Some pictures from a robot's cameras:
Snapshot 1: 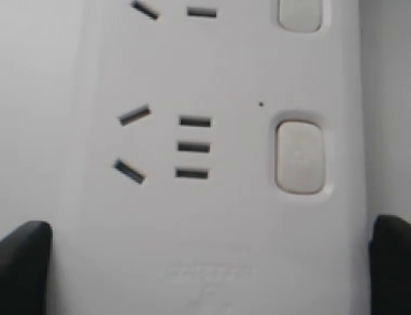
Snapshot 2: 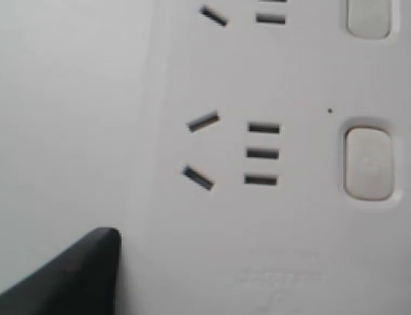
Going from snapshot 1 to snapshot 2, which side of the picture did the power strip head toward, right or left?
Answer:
Right
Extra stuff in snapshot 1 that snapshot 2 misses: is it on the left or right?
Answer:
Right
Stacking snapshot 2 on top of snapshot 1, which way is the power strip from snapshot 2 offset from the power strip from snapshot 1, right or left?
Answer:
Right
